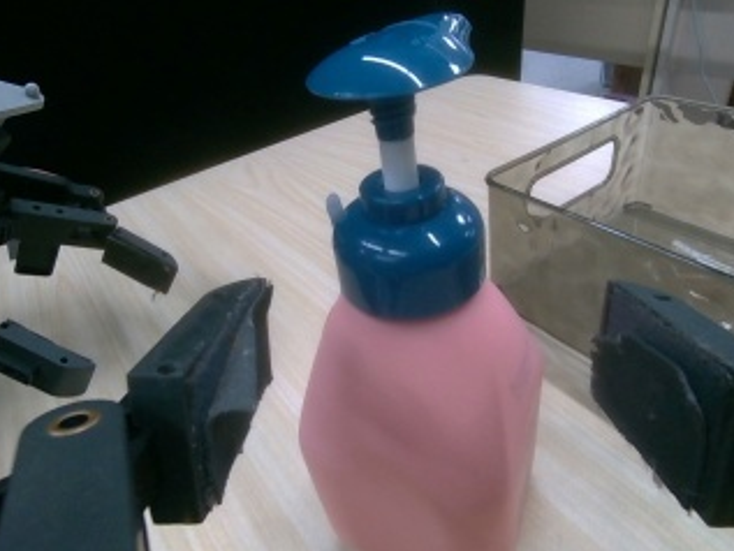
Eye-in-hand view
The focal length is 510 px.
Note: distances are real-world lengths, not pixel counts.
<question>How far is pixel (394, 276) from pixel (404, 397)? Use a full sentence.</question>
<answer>The segment joining pixel (394, 276) and pixel (404, 397) has a length of 0.03 m.</answer>
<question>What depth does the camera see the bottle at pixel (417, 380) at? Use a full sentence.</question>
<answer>From the lens, the bottle at pixel (417, 380) is about 0.12 m away.</answer>
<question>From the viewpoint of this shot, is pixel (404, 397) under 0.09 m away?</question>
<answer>no</answer>
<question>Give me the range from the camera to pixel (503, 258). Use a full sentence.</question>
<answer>From where the picture was taken, pixel (503, 258) is about 0.26 m away.</answer>
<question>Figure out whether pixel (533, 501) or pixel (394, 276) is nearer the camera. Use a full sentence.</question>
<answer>Out of pixel (394, 276) and pixel (533, 501), closest to the camera is pixel (394, 276).</answer>
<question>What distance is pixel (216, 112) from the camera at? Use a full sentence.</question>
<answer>From the lens, pixel (216, 112) is about 0.98 m away.</answer>
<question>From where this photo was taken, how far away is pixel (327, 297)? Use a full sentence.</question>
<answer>The distance from the camera to pixel (327, 297) is 0.32 m.</answer>
